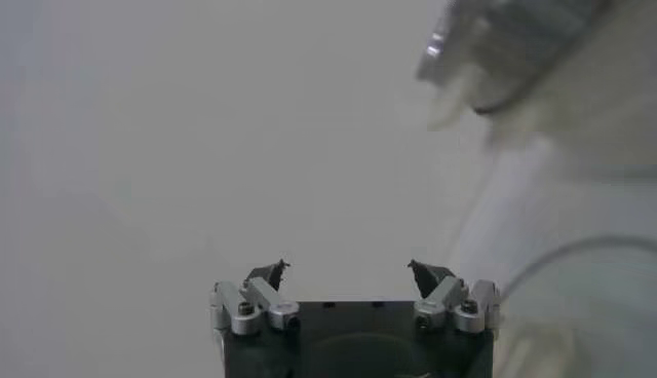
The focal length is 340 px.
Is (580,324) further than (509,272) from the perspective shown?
No

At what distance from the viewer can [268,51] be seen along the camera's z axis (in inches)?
23.28

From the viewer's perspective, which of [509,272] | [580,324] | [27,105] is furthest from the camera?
[27,105]

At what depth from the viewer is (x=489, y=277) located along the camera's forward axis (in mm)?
467

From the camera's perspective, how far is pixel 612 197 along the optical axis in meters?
0.33

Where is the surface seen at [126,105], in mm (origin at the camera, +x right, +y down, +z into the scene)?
(-344, -144, 567)

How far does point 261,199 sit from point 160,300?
24.3 cm

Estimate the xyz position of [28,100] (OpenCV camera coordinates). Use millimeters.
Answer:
(-495, -148, 548)

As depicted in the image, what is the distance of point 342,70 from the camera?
603mm

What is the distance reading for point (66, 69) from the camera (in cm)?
55.3

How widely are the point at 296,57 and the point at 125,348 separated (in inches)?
22.96

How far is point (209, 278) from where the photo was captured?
58.3 centimetres

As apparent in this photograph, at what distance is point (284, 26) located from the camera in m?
0.59

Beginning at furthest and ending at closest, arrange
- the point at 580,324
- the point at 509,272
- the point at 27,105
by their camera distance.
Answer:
the point at 27,105 → the point at 509,272 → the point at 580,324

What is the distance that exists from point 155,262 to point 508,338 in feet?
1.77

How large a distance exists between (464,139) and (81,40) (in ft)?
2.24

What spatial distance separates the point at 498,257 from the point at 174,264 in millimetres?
516

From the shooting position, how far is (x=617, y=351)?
0.26 meters

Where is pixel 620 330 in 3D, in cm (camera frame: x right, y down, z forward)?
(23.0, 11.0, 26.5)

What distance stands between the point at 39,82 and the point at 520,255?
2.541 ft

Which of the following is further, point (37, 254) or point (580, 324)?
point (37, 254)

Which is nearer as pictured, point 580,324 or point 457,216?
point 580,324

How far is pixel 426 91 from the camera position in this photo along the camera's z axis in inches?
24.37
